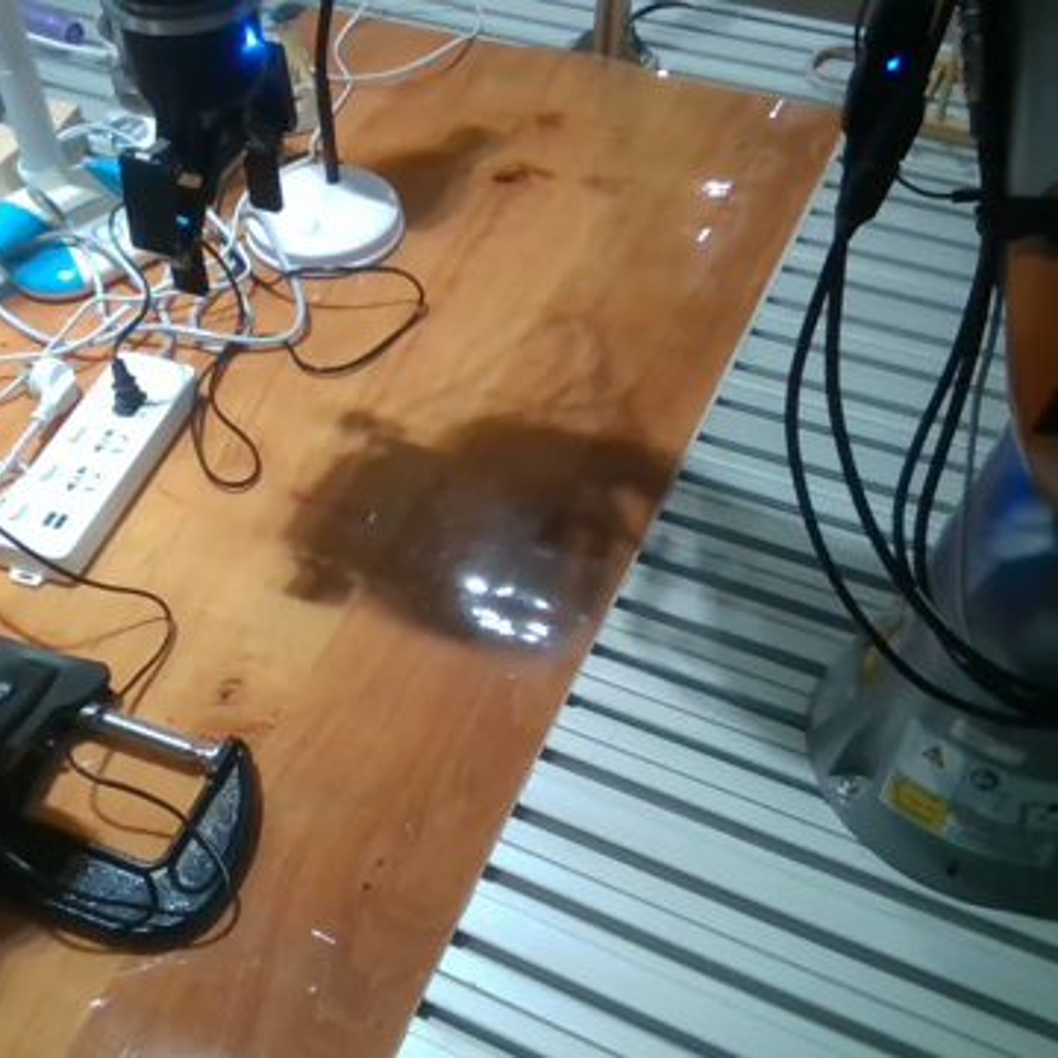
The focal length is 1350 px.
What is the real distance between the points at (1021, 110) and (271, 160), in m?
0.470
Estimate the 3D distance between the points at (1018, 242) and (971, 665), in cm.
25.5
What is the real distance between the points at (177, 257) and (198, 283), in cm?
2.4
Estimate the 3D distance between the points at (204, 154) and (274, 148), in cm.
7.8
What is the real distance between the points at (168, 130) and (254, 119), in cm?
6.1
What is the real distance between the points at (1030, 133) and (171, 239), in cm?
44.7
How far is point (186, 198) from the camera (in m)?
0.771
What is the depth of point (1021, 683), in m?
0.668
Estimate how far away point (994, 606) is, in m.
0.672
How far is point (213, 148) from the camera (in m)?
0.762
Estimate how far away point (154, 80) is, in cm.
72.6
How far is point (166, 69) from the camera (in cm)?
71.7
